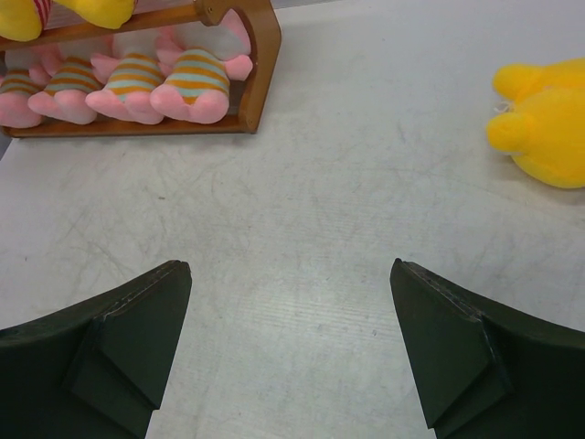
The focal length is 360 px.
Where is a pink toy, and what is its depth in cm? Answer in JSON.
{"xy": [194, 95], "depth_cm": 43.6}
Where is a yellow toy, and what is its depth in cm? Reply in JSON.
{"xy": [23, 17], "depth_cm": 41.5}
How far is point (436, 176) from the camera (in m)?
0.39
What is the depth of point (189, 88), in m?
0.44
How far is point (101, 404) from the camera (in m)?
0.08
